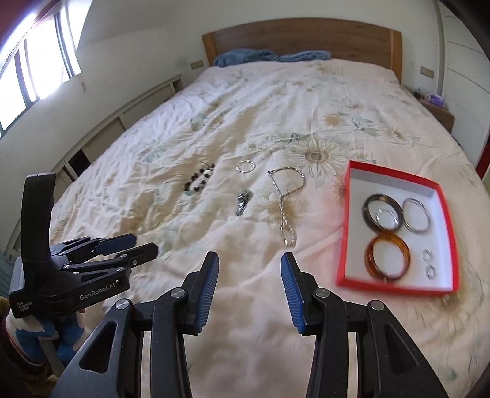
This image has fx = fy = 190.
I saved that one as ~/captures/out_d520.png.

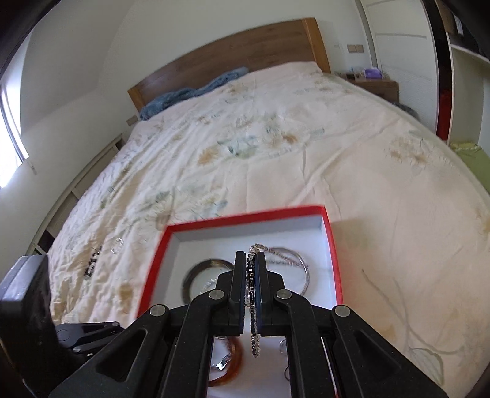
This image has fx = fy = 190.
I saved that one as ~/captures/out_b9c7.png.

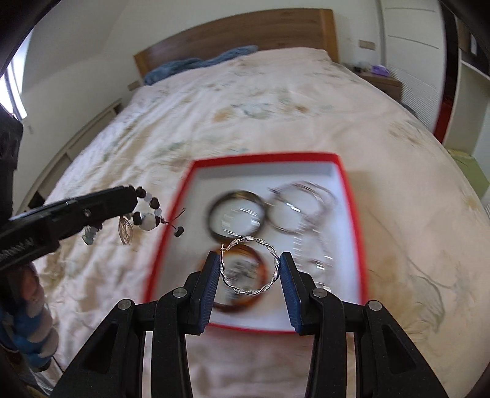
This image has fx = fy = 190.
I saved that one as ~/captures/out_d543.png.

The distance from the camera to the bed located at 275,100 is 45.3 centimeters.
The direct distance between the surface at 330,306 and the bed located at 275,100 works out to 51.3 centimeters.
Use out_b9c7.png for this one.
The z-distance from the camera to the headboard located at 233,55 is 117.7 centimeters.
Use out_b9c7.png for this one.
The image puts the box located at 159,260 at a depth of 21.8 centimeters.
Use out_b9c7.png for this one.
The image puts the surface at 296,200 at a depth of 24.5 centimeters.
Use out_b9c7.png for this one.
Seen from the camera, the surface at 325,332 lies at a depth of 6.6 centimeters.
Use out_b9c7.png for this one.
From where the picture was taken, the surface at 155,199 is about 39.1 centimeters away.
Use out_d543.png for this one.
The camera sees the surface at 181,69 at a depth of 108.4 centimeters.
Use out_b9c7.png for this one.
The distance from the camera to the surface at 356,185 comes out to 22.0 centimeters.
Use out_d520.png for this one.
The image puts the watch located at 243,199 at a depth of 33.9 centimeters.
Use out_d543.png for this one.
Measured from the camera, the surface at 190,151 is 35.8 centimeters away.
